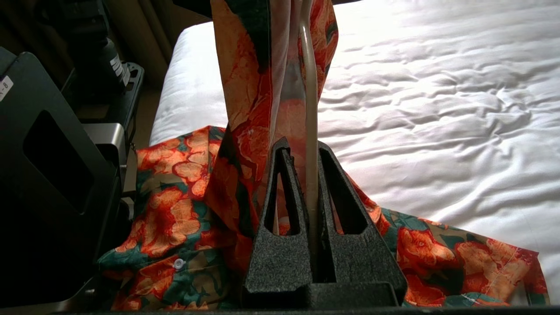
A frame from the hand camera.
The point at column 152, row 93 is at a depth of 60.9 inches.
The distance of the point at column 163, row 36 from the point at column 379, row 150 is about 55.4 inches.
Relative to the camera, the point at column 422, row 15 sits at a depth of 29.3 inches.
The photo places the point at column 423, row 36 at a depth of 26.7 inches.
